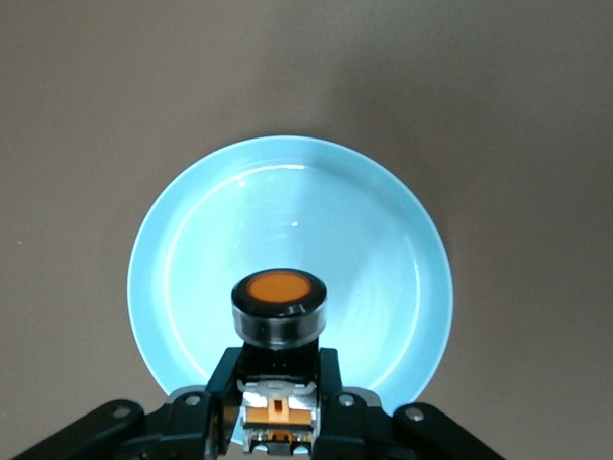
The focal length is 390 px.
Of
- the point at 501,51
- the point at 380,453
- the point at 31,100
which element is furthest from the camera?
the point at 31,100

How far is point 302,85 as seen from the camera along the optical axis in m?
0.23

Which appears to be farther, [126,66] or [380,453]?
[126,66]

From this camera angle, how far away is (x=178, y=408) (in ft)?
0.37

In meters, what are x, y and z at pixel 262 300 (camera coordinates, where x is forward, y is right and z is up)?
(0.133, -0.015, -0.024)

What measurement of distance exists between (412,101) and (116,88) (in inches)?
6.86

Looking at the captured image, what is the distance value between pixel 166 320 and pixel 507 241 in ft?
0.69

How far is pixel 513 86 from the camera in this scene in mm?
218

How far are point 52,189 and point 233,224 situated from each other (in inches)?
4.71

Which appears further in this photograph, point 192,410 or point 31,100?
point 31,100

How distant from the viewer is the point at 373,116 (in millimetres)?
225

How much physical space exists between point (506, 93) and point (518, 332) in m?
0.14

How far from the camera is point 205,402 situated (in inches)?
4.52

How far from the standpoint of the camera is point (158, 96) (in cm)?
23.2

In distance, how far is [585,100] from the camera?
216mm

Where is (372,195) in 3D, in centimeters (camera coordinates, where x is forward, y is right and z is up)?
(22.2, 3.7, 1.9)

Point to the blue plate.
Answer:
(382, 241)

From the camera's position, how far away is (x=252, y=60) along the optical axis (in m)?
0.23
